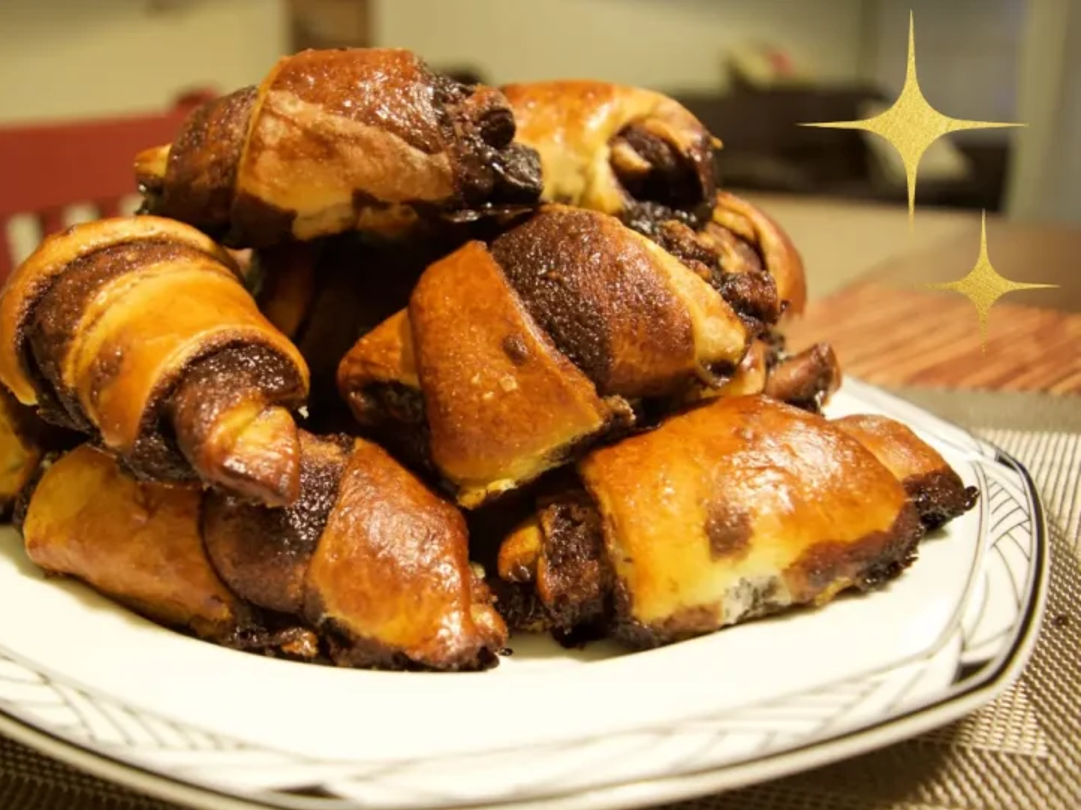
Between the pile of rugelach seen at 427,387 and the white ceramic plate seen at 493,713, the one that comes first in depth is the white ceramic plate.
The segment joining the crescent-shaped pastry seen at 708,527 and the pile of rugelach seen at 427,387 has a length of 7.5 cm.
